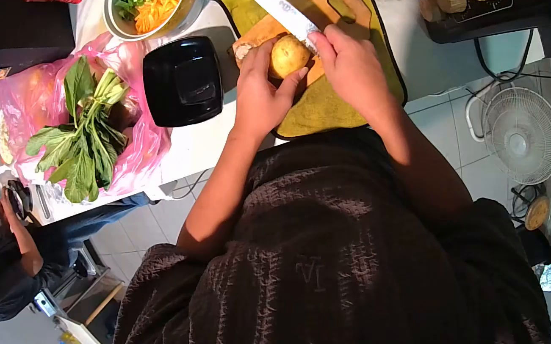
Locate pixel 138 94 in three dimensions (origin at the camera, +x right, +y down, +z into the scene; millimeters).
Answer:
(-239, -132, 397)

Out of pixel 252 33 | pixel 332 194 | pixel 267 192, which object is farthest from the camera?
pixel 252 33

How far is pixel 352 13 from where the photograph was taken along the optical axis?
0.357 m

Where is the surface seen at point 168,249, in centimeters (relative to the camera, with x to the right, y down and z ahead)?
(-14.9, 11.2, 33.6)

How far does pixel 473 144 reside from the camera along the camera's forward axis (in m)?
1.153

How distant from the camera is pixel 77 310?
5.498 feet

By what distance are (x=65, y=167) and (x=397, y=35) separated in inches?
24.97

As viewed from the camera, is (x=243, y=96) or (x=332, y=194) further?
(x=243, y=96)

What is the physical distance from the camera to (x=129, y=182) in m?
0.476

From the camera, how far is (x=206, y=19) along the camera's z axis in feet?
1.283

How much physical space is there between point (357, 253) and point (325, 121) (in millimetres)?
258

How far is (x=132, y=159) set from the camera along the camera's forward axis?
1.357 ft

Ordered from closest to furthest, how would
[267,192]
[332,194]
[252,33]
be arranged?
1. [332,194]
2. [267,192]
3. [252,33]

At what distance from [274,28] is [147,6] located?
22.7cm

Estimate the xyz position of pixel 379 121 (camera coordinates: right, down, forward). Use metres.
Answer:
(0.128, -0.060, 0.298)

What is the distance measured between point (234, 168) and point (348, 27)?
0.285 metres

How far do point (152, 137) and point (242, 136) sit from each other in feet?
0.647

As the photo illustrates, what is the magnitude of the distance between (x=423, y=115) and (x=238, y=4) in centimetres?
137.7

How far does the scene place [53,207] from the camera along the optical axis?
0.669 metres

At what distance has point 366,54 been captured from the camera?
11.07 inches

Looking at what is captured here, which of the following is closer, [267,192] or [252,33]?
[267,192]

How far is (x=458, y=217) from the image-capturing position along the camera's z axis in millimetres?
265
